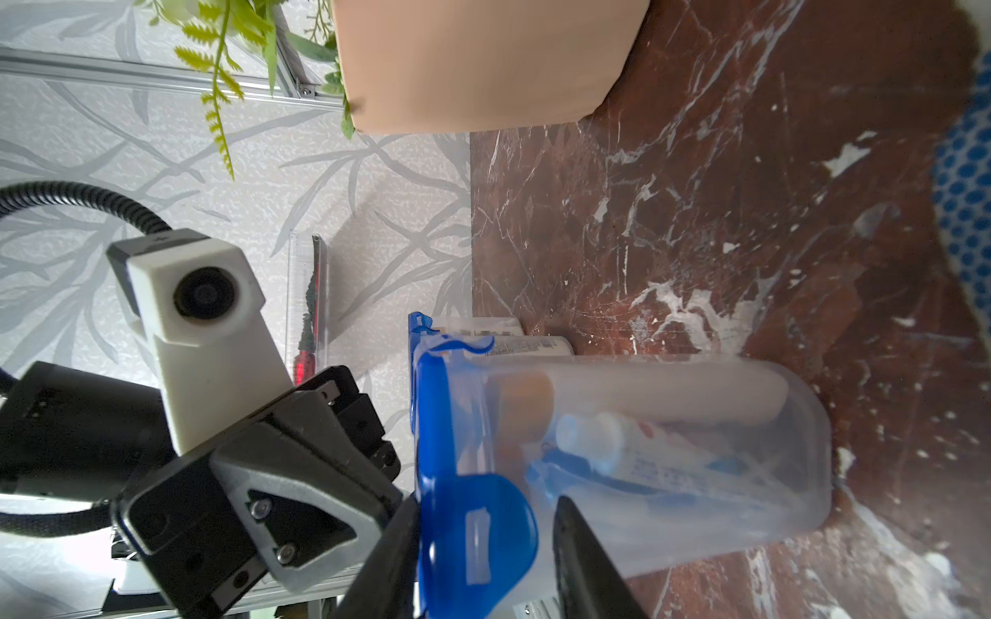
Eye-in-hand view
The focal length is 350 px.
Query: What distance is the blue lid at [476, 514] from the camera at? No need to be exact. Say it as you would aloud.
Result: eighty-six millimetres
